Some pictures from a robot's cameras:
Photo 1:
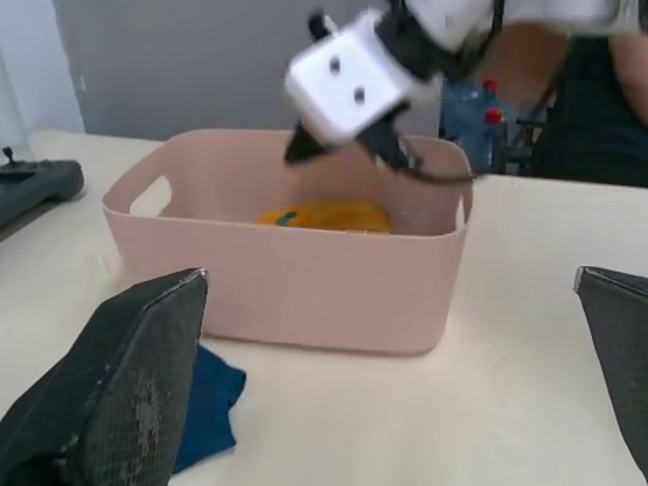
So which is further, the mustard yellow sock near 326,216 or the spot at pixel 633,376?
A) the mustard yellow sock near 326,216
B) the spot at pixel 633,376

A)

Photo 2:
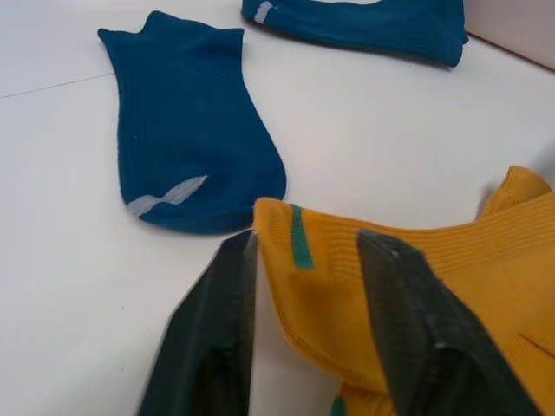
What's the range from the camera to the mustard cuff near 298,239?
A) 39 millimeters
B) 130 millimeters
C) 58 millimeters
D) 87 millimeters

B)

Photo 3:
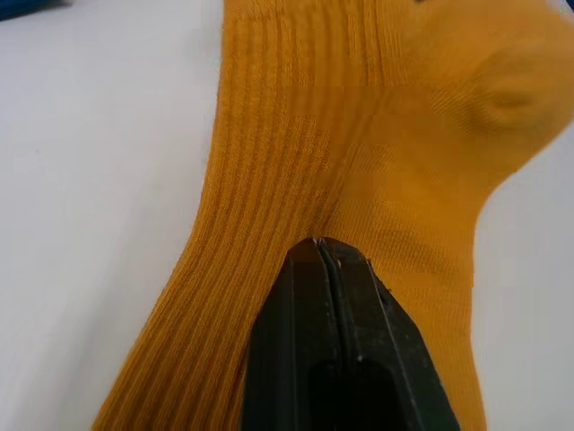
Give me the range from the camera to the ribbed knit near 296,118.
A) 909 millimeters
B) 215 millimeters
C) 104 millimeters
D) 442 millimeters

C)

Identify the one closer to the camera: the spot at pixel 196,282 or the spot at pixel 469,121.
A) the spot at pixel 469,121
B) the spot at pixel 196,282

B)

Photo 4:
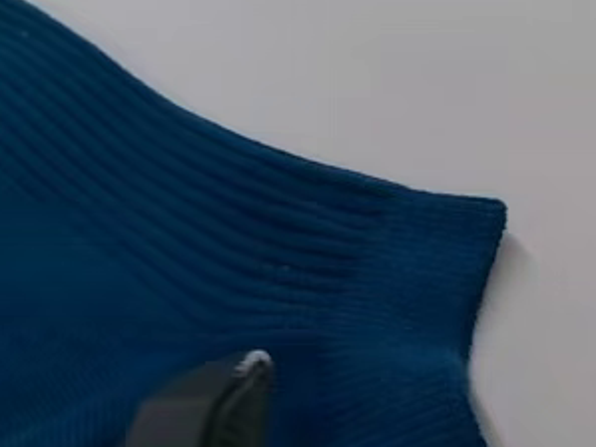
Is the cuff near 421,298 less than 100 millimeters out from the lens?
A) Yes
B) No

B)

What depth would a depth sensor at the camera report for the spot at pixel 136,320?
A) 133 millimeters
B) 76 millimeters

A)

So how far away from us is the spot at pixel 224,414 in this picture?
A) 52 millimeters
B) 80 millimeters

B)

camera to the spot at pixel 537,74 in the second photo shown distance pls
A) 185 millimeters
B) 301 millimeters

B)

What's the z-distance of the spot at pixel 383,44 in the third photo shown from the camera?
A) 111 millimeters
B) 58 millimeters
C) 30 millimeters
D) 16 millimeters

A)

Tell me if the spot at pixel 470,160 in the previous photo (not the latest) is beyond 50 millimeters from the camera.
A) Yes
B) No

A)

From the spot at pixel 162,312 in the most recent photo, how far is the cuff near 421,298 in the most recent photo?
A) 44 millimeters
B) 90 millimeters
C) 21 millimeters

A)

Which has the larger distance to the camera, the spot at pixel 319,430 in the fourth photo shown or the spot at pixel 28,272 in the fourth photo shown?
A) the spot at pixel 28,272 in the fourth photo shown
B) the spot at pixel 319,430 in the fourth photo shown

A)

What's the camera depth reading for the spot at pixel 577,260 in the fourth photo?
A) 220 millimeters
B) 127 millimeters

B)

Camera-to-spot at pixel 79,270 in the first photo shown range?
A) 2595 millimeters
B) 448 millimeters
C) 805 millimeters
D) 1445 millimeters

B)

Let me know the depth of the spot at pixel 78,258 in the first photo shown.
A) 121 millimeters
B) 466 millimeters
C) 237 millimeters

B)

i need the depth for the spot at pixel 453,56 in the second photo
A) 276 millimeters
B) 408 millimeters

A)

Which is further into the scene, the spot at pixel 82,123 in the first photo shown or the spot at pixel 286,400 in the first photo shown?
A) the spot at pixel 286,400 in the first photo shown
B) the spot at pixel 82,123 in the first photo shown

B)

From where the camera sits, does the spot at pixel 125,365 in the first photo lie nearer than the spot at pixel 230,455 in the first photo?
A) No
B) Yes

B)

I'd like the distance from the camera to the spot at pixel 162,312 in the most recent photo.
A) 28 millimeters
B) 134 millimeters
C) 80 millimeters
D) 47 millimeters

B)

